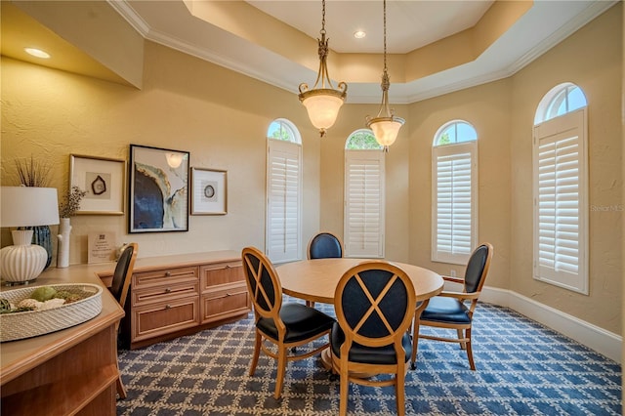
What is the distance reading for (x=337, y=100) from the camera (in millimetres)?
2369

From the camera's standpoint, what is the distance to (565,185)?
3066mm

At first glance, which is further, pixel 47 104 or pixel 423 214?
pixel 423 214

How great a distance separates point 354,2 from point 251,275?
325cm

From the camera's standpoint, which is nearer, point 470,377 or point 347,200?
point 470,377

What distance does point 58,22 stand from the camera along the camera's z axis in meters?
2.15

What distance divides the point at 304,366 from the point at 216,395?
735 mm

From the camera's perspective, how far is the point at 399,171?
15.9 ft

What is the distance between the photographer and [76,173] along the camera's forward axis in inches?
108

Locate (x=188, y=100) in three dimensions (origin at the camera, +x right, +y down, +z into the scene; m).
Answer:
(-1.49, -1.30, 3.43)

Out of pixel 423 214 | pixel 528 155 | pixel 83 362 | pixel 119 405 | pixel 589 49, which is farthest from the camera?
pixel 423 214

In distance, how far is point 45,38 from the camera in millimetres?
2199

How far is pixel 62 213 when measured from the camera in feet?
8.68

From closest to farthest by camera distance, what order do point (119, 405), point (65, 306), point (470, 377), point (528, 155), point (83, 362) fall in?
point (65, 306)
point (83, 362)
point (119, 405)
point (470, 377)
point (528, 155)

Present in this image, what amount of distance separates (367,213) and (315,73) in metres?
2.33

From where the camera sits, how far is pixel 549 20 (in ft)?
9.48

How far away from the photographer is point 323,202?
4836mm

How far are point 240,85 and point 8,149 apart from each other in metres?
2.47

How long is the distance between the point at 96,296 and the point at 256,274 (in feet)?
3.22

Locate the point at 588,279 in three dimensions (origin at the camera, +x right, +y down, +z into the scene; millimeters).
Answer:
(2718, 707, 2805)

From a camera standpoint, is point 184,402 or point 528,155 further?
point 528,155

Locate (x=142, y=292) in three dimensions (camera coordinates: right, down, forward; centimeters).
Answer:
(-160, 79, 267)

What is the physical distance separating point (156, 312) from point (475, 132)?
15.5ft
